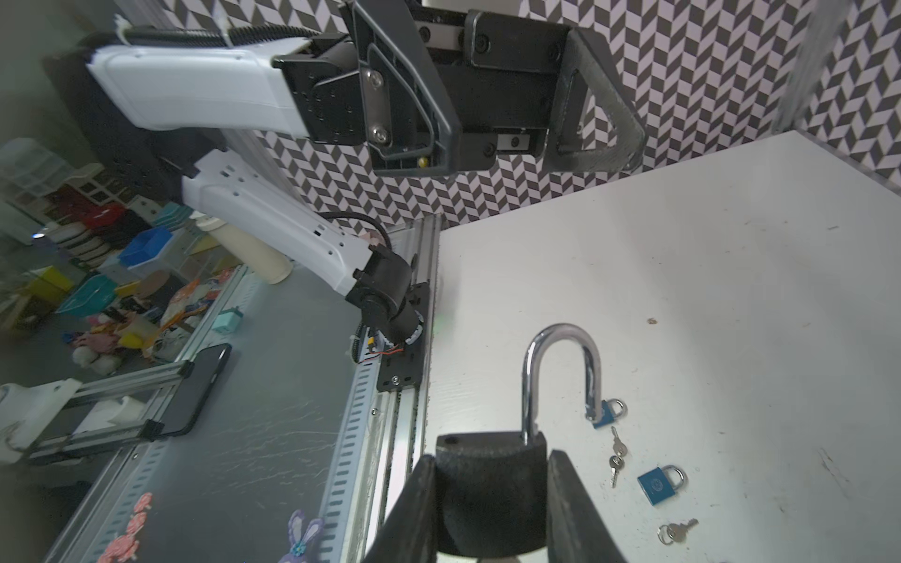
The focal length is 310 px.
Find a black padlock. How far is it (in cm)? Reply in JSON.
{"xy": [489, 466], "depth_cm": 8.4}
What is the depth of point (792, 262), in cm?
42.6
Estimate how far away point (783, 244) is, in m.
0.447
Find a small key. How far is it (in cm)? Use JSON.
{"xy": [617, 464], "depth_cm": 33.5}
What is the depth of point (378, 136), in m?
0.158
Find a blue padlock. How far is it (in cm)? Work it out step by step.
Pixel: (655, 483)
Opposite edges: (644, 492), (683, 471)
Size in pixels = sqrt((683 - 644)^2 + (492 - 471)^2) = 44 px
Real size: about 4.6 cm
Distance from the camera = focal length * real size / size in pixels = 310 * 4.6 / 44 = 32.4 cm
